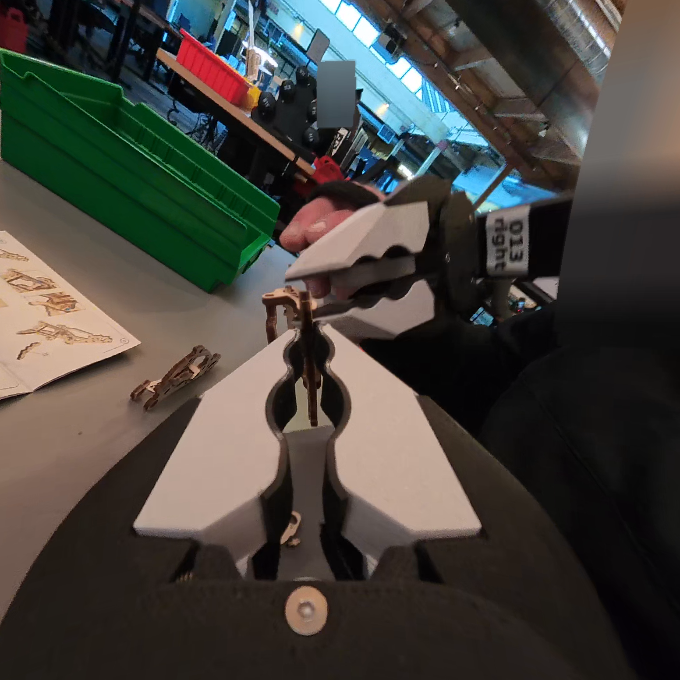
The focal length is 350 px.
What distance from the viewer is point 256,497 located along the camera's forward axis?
0.214ft

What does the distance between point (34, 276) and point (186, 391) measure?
0.154 metres

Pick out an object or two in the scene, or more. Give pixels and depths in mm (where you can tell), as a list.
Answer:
- green bin [125,173]: 371 mm
- flat wooden model assembly [309,377]
- grey table [25,491]: 168 mm

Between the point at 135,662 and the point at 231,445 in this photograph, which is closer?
the point at 135,662

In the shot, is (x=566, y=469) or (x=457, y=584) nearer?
(x=457, y=584)

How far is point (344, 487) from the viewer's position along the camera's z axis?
0.227 ft

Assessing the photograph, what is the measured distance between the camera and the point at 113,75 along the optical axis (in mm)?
3099

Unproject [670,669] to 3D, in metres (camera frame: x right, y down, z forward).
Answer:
(0.160, 0.162, 0.176)

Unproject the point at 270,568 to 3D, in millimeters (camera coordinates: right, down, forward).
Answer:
(-48, 154, 222)

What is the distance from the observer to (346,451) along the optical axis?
7.7cm

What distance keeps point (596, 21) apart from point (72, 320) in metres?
4.591

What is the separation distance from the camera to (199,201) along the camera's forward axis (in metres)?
0.380

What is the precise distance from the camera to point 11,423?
187mm

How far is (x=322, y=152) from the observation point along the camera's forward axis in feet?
8.910

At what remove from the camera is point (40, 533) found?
15.9 cm

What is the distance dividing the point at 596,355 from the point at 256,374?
30.4 cm

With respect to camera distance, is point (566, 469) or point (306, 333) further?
point (566, 469)

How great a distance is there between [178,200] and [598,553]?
462 mm
